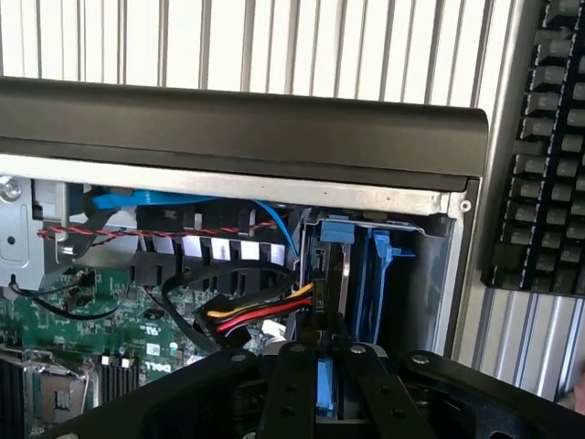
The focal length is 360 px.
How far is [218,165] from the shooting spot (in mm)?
165

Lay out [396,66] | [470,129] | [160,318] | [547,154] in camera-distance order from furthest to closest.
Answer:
[160,318]
[396,66]
[547,154]
[470,129]

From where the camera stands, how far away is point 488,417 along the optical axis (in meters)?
0.082

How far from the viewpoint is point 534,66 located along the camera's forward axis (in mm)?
284

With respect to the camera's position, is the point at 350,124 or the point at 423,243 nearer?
the point at 350,124

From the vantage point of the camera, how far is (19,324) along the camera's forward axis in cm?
36.5

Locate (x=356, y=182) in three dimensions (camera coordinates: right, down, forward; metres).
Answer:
(0.029, -0.018, 0.161)

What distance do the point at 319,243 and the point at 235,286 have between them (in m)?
0.097

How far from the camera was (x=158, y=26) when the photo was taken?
33.1cm

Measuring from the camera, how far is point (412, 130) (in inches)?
6.13

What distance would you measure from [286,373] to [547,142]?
304 mm

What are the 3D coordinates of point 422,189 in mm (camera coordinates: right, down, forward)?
(58, -15, 160)

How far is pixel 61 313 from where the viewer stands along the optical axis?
0.334m

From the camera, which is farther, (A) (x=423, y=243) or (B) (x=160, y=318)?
(B) (x=160, y=318)

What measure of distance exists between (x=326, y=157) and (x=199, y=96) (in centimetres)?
6.6

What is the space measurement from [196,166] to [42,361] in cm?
33.2

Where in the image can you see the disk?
(326,389)

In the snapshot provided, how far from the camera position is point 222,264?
25.2 centimetres
